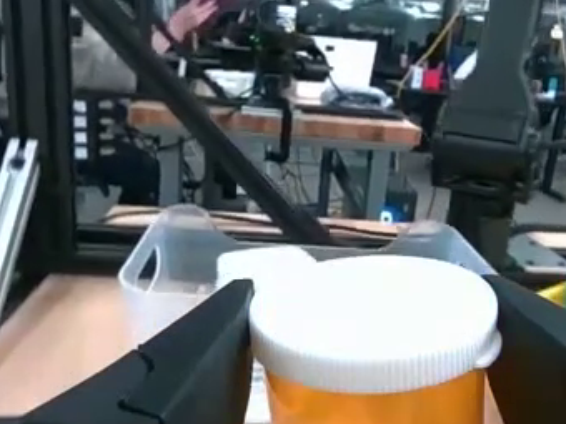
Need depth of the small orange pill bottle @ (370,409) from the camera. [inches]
3.2

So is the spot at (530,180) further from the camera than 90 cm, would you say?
No.

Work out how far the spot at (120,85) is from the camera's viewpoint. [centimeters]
147.5

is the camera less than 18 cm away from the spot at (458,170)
No.

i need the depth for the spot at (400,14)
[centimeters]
408.2

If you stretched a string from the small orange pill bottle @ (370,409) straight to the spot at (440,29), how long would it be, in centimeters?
443.1

